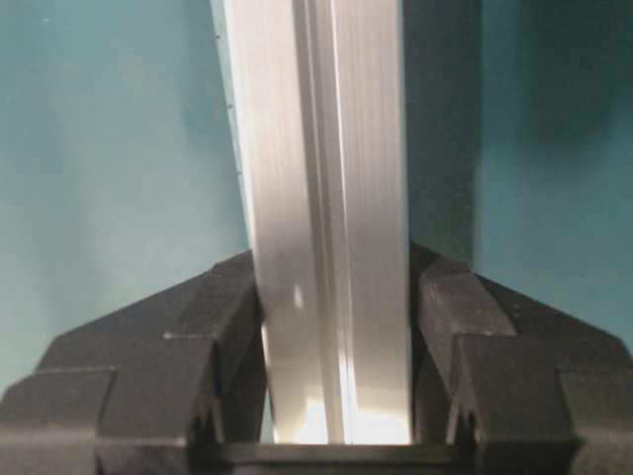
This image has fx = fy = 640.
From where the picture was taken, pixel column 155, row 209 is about 19 centimetres away.
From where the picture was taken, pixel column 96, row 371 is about 8 centimetres away.
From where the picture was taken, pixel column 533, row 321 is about 10 centimetres away.
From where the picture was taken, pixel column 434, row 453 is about 8 centimetres away.
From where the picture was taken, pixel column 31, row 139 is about 18 centimetres away.
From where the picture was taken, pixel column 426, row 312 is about 11 centimetres away.
